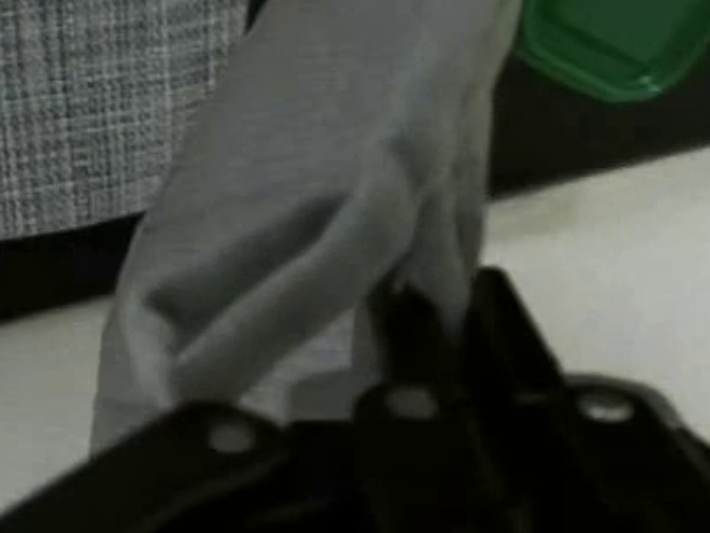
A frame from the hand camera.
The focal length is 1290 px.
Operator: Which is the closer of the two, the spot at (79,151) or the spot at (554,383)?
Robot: the spot at (554,383)
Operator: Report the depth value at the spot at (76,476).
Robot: 11.2cm
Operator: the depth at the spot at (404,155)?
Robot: 15.1cm
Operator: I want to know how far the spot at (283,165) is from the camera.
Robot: 16.0cm
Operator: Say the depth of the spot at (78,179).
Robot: 40.1cm
